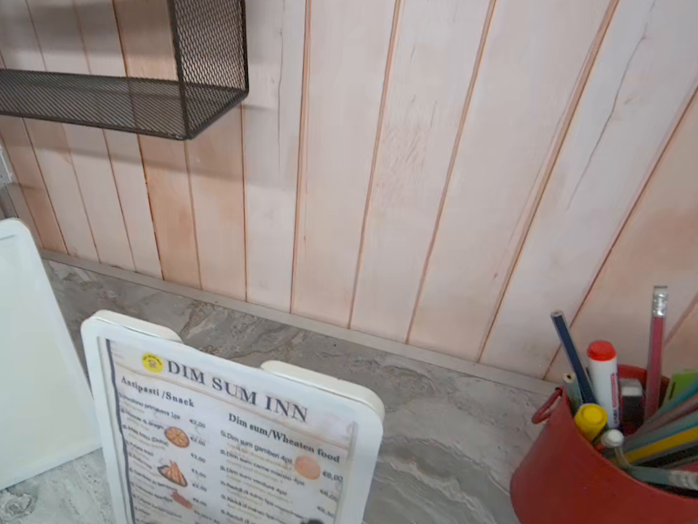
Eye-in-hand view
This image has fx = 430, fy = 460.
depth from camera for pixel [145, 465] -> about 241 mm
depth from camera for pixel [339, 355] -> about 505 mm
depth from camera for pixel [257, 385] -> about 203 mm
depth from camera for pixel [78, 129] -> about 488 mm
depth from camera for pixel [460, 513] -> about 386 mm
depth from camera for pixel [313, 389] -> about 197 mm
